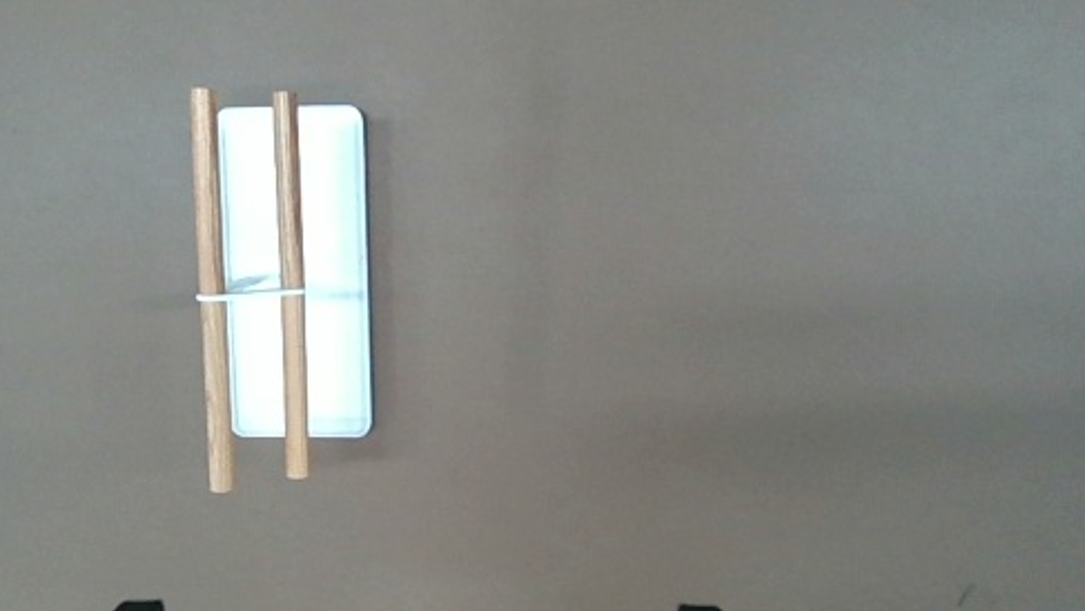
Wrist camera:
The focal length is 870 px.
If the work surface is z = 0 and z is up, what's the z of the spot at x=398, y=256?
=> 0.0cm.
